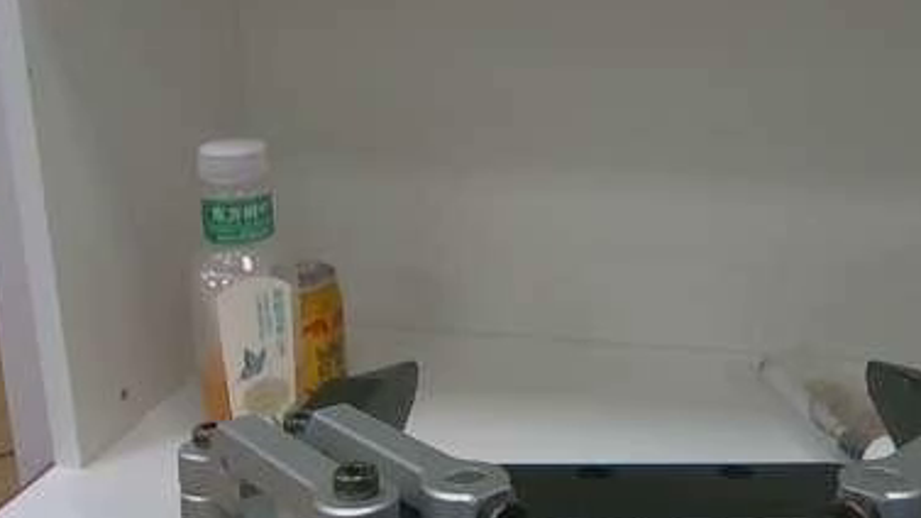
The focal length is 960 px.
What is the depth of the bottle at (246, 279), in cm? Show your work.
Physical span ~ 5.2 cm
Endpoints: (196, 279), (284, 279)
Apparent span = 284 - 196 = 88 px
Depth = focal length * physical span / apparent span = 960 * 5.2 / 88 = 56.7 cm
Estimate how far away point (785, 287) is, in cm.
75.1
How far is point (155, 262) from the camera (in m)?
0.667
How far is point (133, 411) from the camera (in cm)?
64.8
